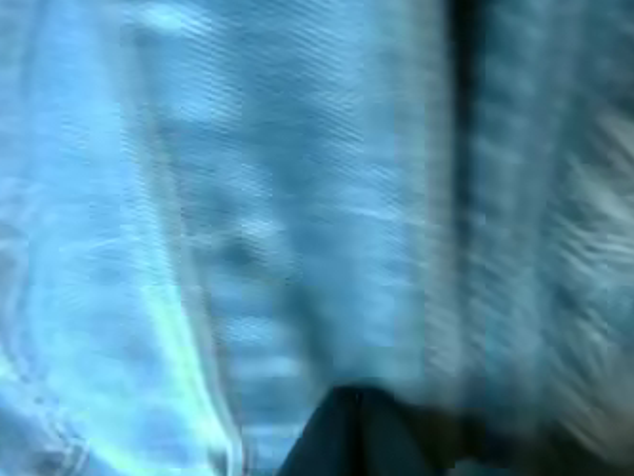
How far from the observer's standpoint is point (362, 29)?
94mm

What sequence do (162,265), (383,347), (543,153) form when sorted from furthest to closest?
(162,265)
(383,347)
(543,153)

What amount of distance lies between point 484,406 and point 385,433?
0.03 m

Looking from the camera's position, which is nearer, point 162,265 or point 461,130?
point 461,130

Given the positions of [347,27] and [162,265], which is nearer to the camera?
[347,27]

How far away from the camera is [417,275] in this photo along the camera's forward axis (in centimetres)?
9.8

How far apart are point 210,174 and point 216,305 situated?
0.03 meters

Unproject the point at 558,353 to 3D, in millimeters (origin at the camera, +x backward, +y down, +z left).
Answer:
(-89, 17, -35)

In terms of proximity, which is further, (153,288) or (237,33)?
(153,288)

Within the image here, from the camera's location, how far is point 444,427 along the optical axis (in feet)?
0.33

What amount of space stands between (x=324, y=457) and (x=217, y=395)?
0.06m

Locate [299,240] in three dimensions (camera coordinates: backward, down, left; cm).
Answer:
(-11.0, 0.0, 0.3)

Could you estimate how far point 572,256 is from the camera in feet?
0.28

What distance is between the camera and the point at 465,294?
3.73 inches

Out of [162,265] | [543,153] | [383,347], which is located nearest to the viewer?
[543,153]

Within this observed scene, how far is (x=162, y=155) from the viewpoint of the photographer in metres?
0.13

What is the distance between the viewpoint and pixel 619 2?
0.239 feet

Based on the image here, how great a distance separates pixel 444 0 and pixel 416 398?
6.3 centimetres

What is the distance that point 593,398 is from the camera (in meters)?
0.09

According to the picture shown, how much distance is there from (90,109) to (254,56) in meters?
0.05

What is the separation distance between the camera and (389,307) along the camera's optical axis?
0.334 feet

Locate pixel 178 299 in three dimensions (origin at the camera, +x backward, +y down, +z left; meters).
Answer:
(-0.133, 0.013, 0.029)

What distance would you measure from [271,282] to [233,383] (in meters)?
0.03
